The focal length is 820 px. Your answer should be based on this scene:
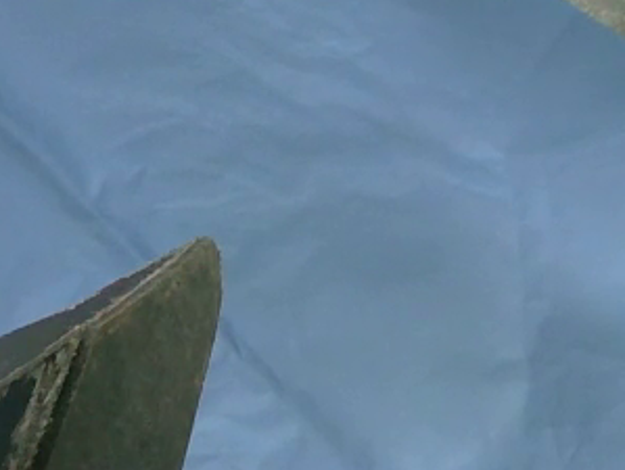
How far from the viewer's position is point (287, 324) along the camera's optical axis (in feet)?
1.339

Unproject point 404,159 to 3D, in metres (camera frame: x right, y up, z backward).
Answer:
(0.049, 0.040, -0.435)

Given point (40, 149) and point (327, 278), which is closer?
point (327, 278)

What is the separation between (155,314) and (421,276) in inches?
11.76

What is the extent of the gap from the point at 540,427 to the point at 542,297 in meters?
0.063

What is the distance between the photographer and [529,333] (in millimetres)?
399

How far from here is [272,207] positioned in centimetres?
42.8

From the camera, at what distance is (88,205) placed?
43.4 centimetres

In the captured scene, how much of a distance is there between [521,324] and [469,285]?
3.3cm

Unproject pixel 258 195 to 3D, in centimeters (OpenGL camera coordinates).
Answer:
(-2.7, 2.1, -43.2)

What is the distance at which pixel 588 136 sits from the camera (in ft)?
1.402

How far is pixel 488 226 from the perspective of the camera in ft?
1.375

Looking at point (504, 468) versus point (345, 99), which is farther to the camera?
point (345, 99)

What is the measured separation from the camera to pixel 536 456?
1.245 feet

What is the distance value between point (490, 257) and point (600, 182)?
7.4cm

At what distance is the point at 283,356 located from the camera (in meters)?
0.403

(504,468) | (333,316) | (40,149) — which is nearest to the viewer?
(504,468)

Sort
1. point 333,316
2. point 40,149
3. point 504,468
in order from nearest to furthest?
1. point 504,468
2. point 333,316
3. point 40,149

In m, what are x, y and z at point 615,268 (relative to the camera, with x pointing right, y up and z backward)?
(0.156, -0.018, -0.407)

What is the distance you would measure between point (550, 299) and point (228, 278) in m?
0.160

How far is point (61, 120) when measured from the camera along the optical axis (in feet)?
1.476

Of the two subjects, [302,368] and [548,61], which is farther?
[548,61]
